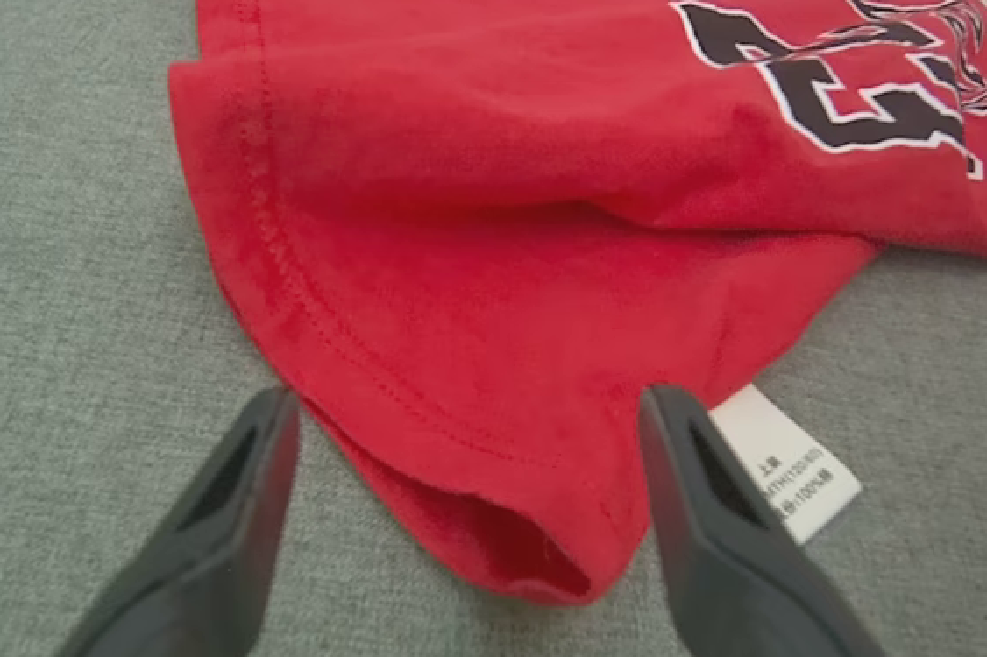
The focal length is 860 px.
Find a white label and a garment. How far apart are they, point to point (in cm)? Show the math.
White label: at (803, 479), depth ≈ 16.7 cm
Garment: at (554, 172), depth ≈ 18.0 cm
Offset across the image ≈ 7.8 cm
Depth offset = 18.0 − 16.7 = 1.3 cm
Total distance = √(offset across the image² + depth offset²) = √(7.8² + 1.3²) = 7.9 cm
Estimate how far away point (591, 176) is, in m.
0.183
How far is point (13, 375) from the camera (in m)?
0.159
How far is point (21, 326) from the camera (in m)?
0.166
